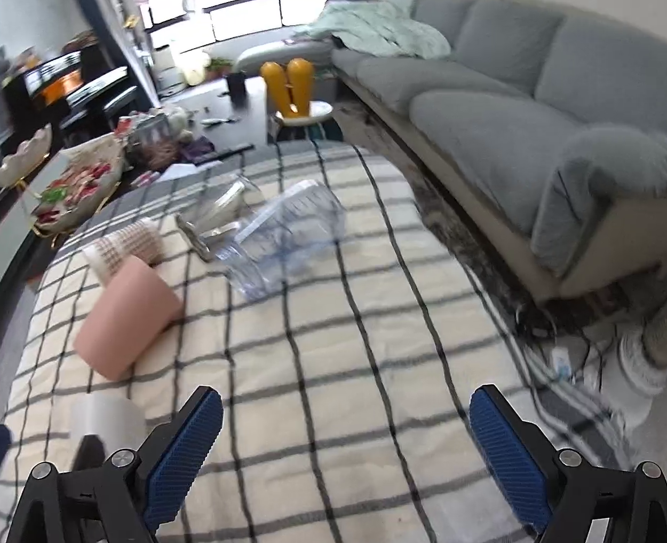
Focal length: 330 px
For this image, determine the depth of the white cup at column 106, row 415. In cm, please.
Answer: Roughly 18.5cm.
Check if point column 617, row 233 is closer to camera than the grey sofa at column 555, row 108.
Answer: Yes.
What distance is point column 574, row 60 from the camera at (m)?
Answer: Roughly 0.787m.
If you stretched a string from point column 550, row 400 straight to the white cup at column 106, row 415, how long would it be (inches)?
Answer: Roughly 13.4in.
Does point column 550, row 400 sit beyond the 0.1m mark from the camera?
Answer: Yes.
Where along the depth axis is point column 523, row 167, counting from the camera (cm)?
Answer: Roughly 60.0cm.
